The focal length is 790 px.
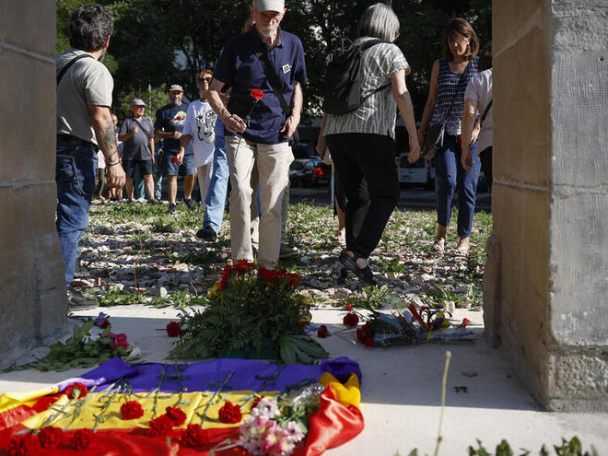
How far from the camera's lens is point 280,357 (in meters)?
4.18

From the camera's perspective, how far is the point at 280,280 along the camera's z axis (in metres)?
4.46

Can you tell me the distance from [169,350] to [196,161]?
21.0ft

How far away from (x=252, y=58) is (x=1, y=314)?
9.60 feet

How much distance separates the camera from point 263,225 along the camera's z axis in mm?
6144

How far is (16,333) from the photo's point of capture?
4.32 m

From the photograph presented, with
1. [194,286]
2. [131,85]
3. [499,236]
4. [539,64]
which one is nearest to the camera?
[539,64]

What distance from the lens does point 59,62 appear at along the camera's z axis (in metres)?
5.62

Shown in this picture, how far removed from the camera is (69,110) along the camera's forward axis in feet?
18.1

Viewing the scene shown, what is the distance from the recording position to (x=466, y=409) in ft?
11.3

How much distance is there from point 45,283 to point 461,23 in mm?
4998

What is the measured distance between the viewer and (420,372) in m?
4.04

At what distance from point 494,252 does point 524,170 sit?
71cm

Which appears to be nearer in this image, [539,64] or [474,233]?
[539,64]

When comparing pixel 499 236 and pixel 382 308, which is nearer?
pixel 499 236

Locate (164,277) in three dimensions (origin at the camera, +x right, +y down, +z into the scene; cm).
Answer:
(-130, 46, 727)

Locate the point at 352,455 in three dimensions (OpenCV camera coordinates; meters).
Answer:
(0.18, 0.83, 2.92)

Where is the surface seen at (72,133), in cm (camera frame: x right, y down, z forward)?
(-164, -67, 551)

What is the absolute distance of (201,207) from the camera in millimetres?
14721

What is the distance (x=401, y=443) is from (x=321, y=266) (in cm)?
467

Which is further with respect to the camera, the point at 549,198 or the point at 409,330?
the point at 409,330

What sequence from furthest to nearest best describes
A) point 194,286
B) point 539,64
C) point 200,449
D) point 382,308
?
point 194,286, point 382,308, point 539,64, point 200,449

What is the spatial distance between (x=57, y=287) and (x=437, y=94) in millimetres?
4735
